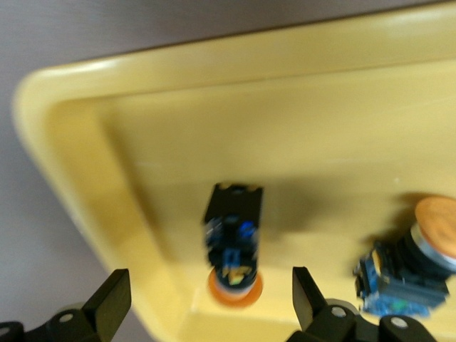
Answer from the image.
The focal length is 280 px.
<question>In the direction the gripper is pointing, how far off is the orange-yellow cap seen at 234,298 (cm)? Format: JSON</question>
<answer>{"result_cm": 0.8}</answer>
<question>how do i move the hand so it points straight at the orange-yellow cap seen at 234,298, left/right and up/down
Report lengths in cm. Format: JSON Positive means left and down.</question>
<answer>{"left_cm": -1.4, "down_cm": 2.1}</answer>
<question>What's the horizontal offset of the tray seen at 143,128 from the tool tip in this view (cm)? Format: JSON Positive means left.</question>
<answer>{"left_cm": 3.7}</answer>
